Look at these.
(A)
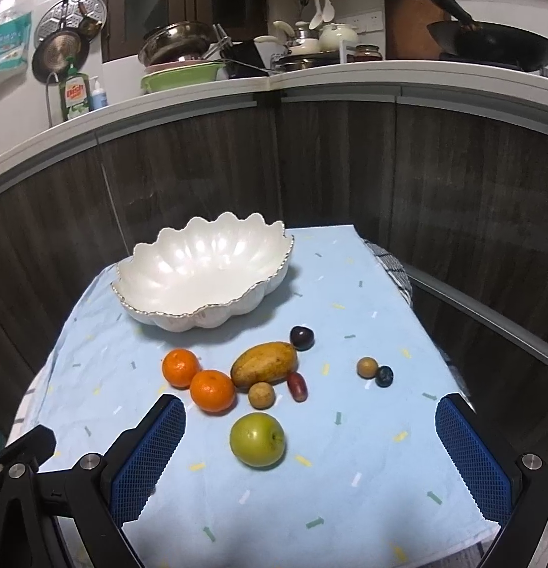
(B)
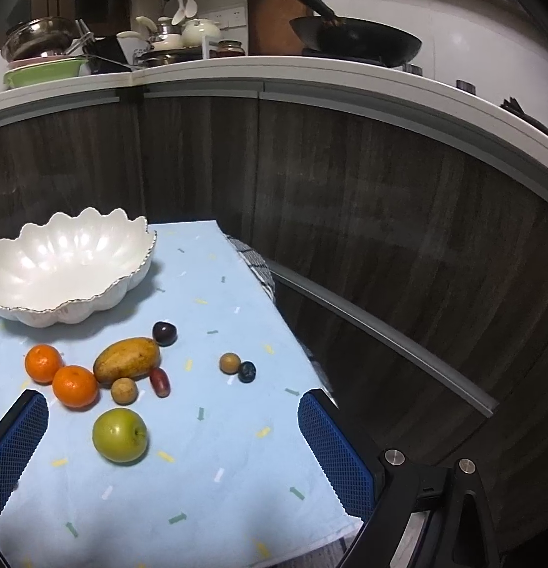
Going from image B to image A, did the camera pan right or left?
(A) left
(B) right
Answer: A
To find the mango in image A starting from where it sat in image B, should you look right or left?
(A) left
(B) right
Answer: B
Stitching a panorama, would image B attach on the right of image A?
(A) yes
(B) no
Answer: A
